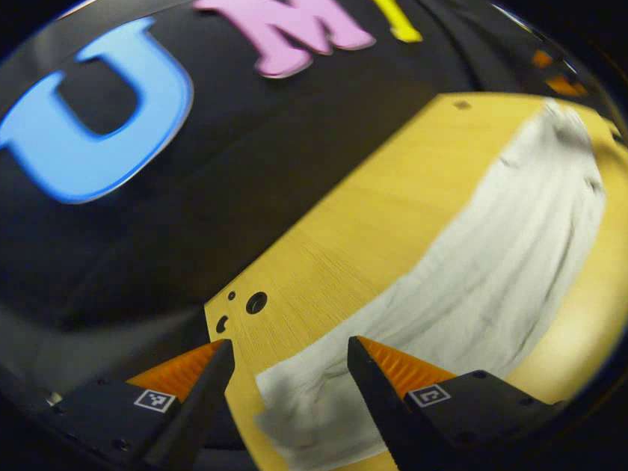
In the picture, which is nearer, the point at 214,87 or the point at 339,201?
the point at 214,87

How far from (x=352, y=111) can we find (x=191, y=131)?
37.2 cm

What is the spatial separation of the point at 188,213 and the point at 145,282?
0.18 meters

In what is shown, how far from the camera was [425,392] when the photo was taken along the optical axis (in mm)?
66

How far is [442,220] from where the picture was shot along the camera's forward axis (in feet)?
1.08

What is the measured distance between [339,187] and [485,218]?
361mm

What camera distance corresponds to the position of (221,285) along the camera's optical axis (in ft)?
1.64

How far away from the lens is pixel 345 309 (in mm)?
317

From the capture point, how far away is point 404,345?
22.9cm

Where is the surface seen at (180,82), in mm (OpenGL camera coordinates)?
(-198, 273, -255)

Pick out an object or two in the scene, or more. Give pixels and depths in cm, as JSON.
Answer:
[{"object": "yellow wooden table", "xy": [378, 208], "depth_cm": 44.3}]

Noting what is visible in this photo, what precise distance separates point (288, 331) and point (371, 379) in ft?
0.87

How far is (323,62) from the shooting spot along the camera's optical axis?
1.281 feet

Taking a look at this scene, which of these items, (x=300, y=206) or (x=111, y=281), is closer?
(x=111, y=281)

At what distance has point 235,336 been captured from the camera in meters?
0.39

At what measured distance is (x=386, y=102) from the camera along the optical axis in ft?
1.81

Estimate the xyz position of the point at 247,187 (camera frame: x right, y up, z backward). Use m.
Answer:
(-0.125, 0.104, -0.431)

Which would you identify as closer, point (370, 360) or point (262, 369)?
point (370, 360)
